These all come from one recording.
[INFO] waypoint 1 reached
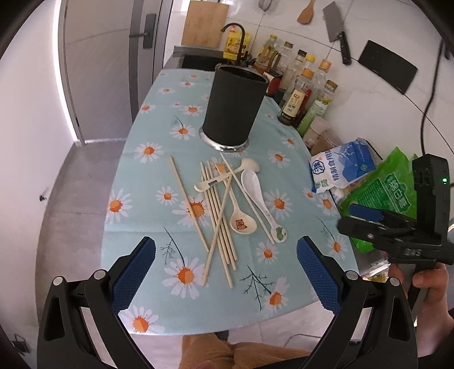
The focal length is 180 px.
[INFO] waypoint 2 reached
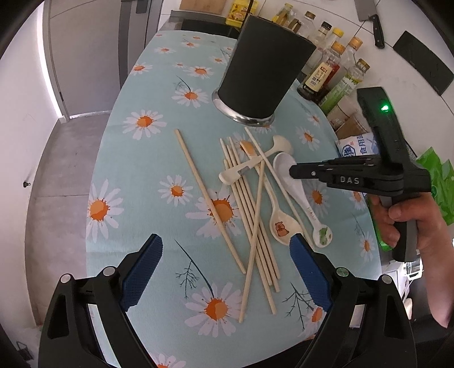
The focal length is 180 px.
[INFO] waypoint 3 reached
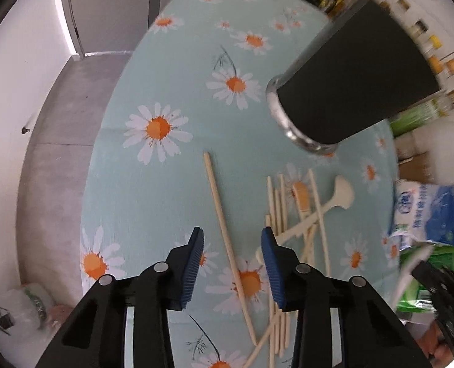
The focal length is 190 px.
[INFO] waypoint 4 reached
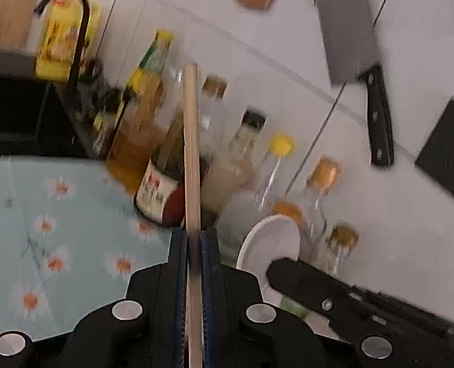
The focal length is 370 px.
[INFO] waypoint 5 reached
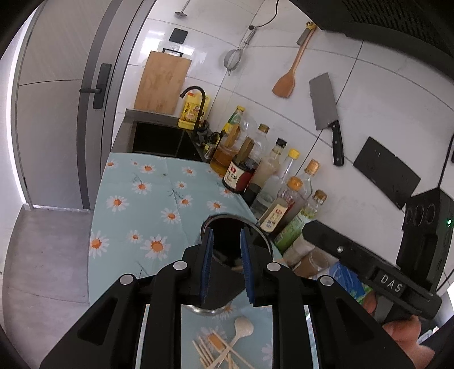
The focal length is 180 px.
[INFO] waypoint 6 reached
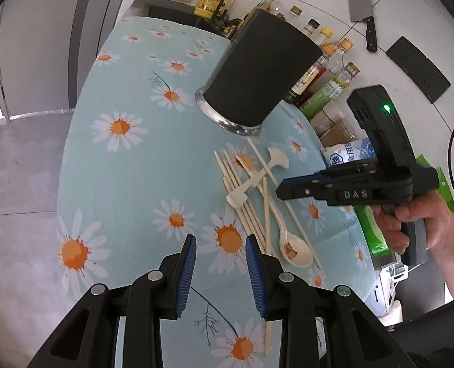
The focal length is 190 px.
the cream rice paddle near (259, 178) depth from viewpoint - 22 cm
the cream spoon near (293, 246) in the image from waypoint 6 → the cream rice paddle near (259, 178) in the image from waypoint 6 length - 9 cm
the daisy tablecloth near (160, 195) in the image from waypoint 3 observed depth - 15 cm
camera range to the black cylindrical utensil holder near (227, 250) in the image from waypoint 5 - 29 cm
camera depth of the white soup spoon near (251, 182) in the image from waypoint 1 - 31 cm
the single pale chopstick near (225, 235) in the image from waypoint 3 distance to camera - 16 cm
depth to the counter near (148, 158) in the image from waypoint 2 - 19 cm
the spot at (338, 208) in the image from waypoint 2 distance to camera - 26 cm
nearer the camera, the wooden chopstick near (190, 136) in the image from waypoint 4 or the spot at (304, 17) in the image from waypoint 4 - The wooden chopstick near (190, 136) in the image from waypoint 4
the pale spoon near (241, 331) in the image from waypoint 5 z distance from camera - 24 cm
